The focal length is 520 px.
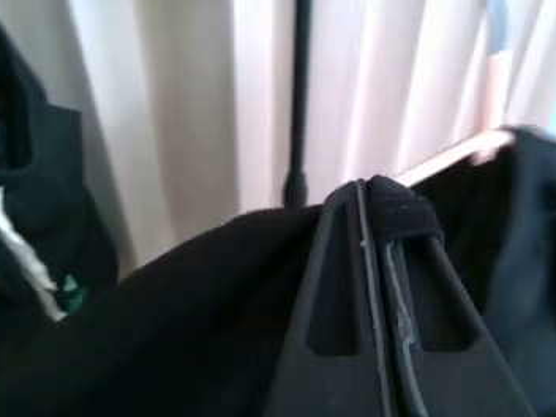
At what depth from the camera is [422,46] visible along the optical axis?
974mm

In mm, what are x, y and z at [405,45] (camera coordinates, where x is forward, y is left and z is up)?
(949, -241, 307)

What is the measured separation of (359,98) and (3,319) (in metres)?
0.713

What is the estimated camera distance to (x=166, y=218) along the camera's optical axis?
3.129ft

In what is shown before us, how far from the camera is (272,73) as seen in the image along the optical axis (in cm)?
88.8

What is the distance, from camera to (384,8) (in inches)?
34.51

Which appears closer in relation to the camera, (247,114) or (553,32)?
(247,114)

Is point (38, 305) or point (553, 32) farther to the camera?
point (553, 32)

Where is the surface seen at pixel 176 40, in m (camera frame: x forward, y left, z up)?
(0.740, 0.139, 0.235)

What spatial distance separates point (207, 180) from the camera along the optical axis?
2.992ft

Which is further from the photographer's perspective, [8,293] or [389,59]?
[389,59]

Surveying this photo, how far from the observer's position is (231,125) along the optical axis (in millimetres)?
826

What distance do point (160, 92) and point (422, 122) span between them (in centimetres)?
58.9

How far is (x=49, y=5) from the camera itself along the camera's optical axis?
619 millimetres

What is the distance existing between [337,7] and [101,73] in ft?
1.245

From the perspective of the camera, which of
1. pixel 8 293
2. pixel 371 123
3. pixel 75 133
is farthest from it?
pixel 371 123

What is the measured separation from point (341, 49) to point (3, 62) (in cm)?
56.0

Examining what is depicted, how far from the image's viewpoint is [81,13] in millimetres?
635

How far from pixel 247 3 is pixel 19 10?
0.901ft

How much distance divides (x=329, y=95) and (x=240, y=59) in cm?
22.0

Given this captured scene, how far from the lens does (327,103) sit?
0.933 metres

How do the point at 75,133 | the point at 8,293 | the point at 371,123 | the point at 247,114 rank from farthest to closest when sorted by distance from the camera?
1. the point at 371,123
2. the point at 247,114
3. the point at 75,133
4. the point at 8,293

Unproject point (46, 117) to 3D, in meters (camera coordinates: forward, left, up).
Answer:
(0.504, 0.214, 0.084)
